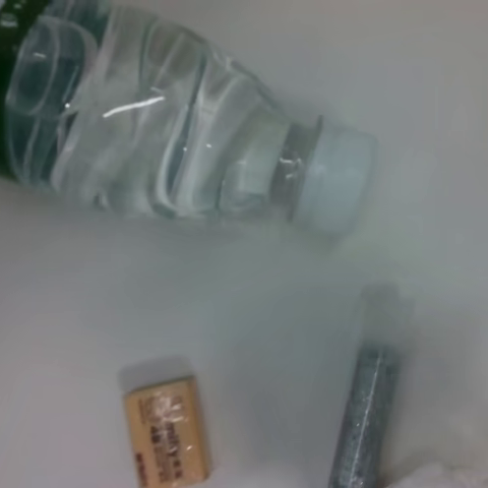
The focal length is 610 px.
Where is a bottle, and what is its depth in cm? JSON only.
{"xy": [105, 106], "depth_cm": 16.9}
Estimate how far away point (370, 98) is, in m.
0.220
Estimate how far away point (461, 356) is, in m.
0.209
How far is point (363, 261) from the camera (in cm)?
21.3
